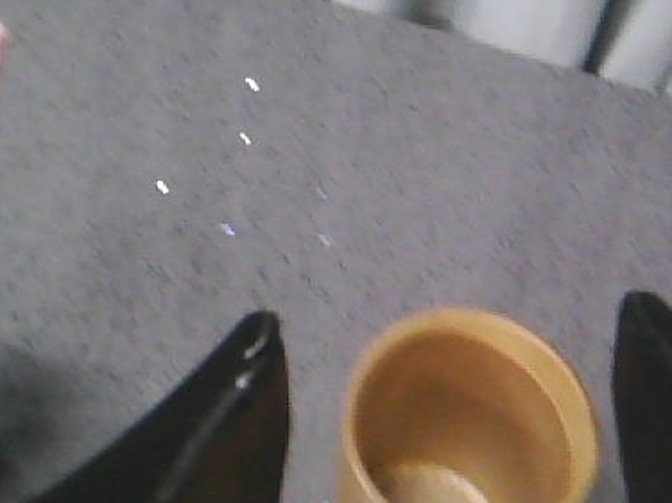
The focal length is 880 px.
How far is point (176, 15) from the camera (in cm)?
58.1
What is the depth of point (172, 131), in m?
0.512
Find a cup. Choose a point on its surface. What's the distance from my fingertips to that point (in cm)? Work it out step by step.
Where the fingertips would meet: pixel (466, 369), depth ≈ 11.7 cm
Cup: pixel (468, 460), depth ≈ 36.7 cm
Forward = object depth − fingertip depth = 36.7 − 11.7 = 25.0 cm
Right of the fingertips ≈ 0.7 cm
Down from the fingertips ≈ 10.6 cm
Total distance = √(forward² + right² + down²) = √(25.0² + 0.7² + 10.6²) = 27.2 cm
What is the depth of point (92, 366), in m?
0.406
